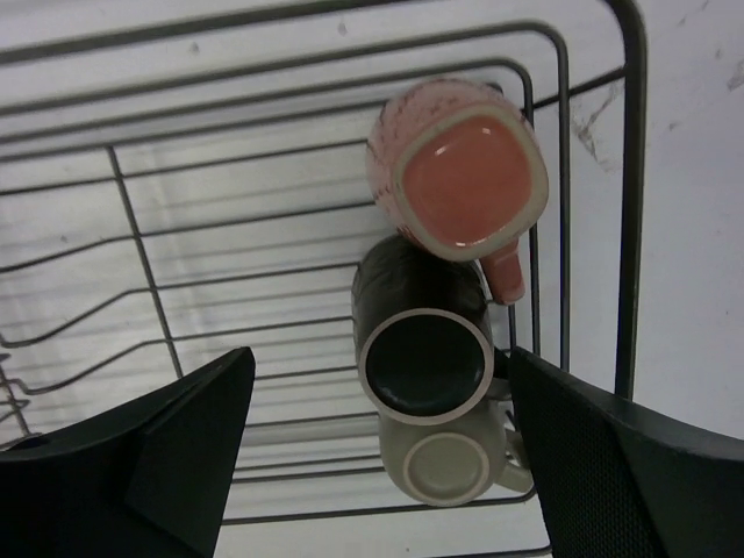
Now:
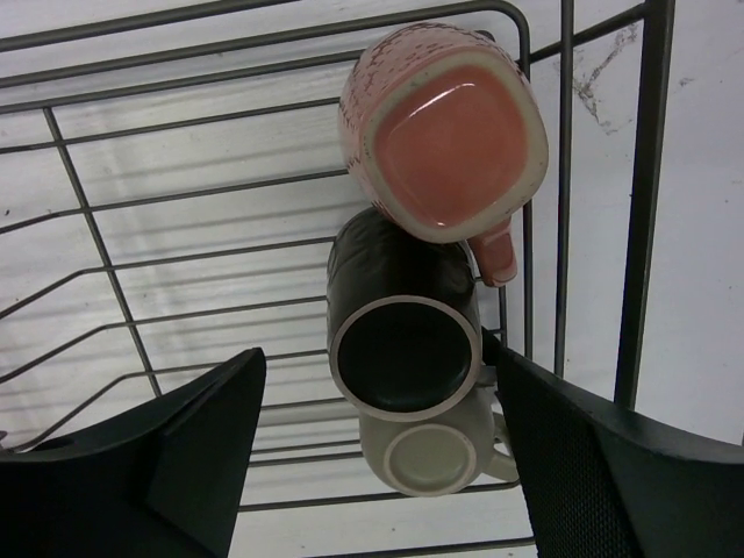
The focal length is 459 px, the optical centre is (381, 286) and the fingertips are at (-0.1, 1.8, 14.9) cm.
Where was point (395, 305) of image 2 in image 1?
[417, 317]
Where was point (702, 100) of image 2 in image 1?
[689, 142]
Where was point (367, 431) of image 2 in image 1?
[388, 440]
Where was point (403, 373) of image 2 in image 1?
[424, 379]
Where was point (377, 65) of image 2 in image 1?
[403, 114]
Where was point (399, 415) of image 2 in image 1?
[419, 419]
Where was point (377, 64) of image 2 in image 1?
[403, 113]
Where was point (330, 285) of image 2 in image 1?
[356, 304]
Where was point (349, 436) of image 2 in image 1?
[368, 451]
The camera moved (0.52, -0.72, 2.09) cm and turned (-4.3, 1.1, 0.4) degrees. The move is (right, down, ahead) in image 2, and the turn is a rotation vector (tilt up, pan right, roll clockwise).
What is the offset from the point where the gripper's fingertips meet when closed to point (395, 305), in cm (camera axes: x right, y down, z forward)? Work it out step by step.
Same point in image 1: (417, 317)
Lens distortion: small
Without the rotation = (417, 317) rotated by (4.3, -1.1, -0.4) degrees = (408, 282)
Disparity in y = 282 - 305 = -23 px
Pixels from centre = 282 - 286 = -4 px
Depth = (focal length * move down - pixels from centre * move ahead) / disparity = (459 * (-0.72) - (-4) * 2.09) / (-23) = (-330.48 - (-8.36)) / (-23) = -322.12 / (-23) = 14.0 cm
Right of the camera = (x - centre x) * depth / focal length = (395 - 381) * 14.0 / 459 = 0.4 cm
Down from the camera = (y - centre y) * depth / focal length = (305 - 286) * 14.0 / 459 = 0.6 cm
From the fingertips = (right, down, depth) - fingertips = (0.4, 0.6, 14.0) - (-0.1, 1.8, 14.9) = (0.5, -1.2, -0.9) cm
If I closed now, would that point be between the fingertips? maybe
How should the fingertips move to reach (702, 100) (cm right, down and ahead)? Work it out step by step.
Same point in image 1: (689, 142)
Lens distortion: small
Without the rotation = (689, 142) rotated by (4.3, -1.1, -0.4) degrees = (683, 103)
Disparity in x = 683 - 702 = -19 px
Pixels from centre = 683 - 381 = 302 px
Depth = (focal length * move right - pixels from centre * move ahead) / disparity = (459 * 0.52 - 302 * 2.09) / (-19) = (238.68 - 631.18) / (-19) = -392.5 / (-19) = 20.7 cm
Right of the camera ~ 14.8 cm
Down from the camera ~ -8.5 cm
From the fingertips = (right, down, depth) - fingertips = (14.8, -8.5, 20.7) - (-0.1, 1.8, 14.9) = (14.9, -10.3, 5.8) cm
If I closed now, would that point be between the fingertips? no
